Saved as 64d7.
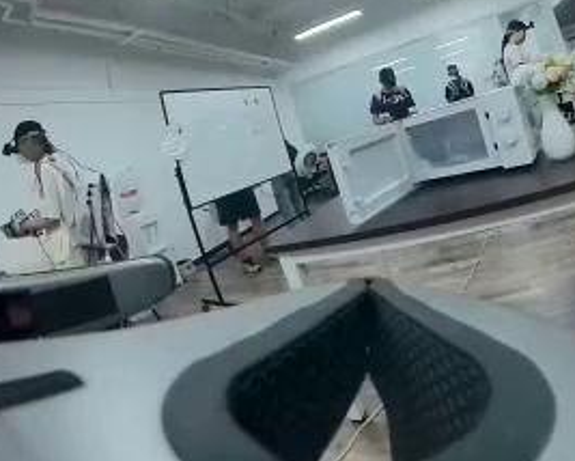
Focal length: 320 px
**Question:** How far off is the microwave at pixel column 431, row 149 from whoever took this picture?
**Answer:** 1.05 m

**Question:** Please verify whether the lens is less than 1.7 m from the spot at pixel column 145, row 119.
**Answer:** nope

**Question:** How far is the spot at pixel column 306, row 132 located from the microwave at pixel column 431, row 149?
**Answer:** 4.90 m

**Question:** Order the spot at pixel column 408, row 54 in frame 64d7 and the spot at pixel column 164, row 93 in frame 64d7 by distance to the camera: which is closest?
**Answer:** the spot at pixel column 164, row 93 in frame 64d7

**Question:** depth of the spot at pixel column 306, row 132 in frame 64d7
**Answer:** 5.73 m

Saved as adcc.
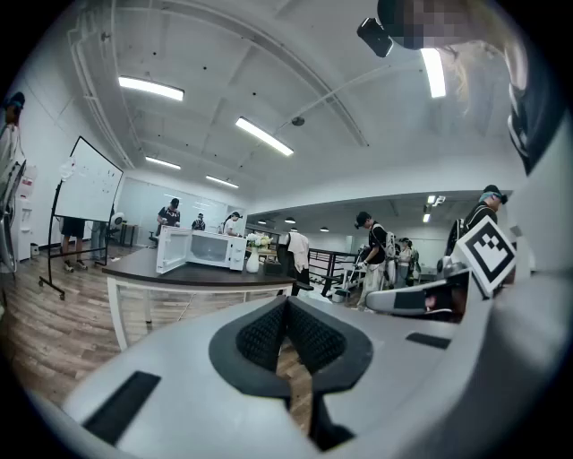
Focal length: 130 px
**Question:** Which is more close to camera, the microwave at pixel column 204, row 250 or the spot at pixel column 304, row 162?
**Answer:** the microwave at pixel column 204, row 250

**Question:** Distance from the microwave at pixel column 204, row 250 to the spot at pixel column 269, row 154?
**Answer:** 4.13 m

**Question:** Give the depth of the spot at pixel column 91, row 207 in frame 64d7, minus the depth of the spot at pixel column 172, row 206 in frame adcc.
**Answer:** -0.42 m

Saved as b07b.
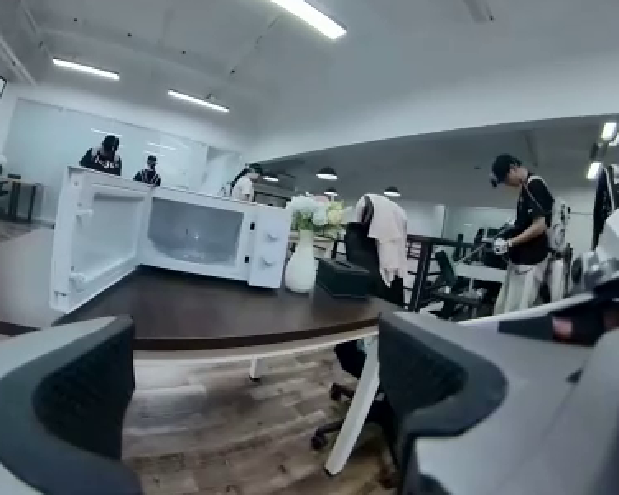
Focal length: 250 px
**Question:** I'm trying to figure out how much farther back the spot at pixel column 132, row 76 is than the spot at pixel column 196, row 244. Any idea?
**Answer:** 2.83 m

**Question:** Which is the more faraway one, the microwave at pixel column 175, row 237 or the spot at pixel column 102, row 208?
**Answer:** the microwave at pixel column 175, row 237

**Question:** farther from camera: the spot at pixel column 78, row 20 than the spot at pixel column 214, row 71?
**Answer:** nope

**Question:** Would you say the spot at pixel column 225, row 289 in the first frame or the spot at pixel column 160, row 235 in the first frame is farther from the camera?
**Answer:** the spot at pixel column 160, row 235 in the first frame

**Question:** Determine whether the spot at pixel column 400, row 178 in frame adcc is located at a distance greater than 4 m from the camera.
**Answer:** nope

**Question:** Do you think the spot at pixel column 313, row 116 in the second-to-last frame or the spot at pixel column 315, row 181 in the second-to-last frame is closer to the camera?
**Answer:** the spot at pixel column 313, row 116 in the second-to-last frame

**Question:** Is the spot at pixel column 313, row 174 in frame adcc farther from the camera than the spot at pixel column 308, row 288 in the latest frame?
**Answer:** yep

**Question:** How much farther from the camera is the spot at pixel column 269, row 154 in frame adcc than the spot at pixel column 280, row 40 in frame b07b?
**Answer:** 0.96 m

